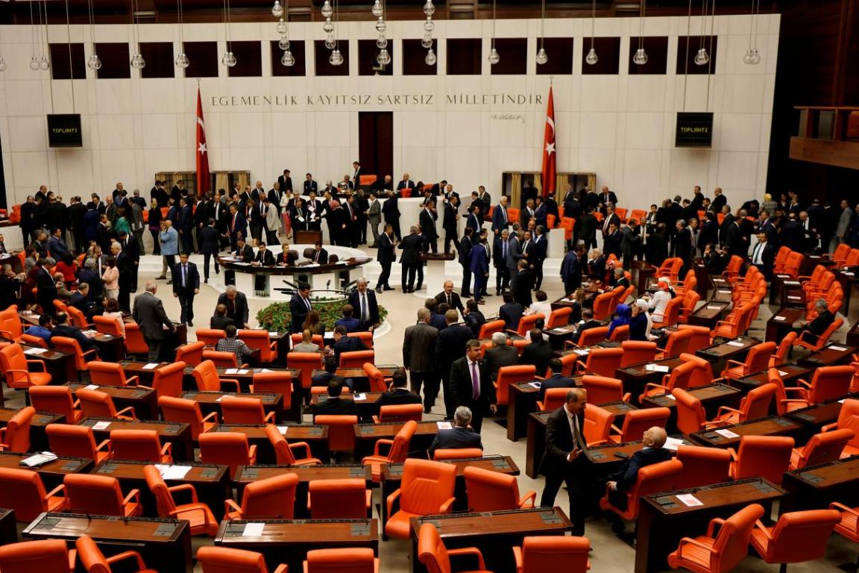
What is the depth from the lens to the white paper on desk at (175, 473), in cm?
699.2
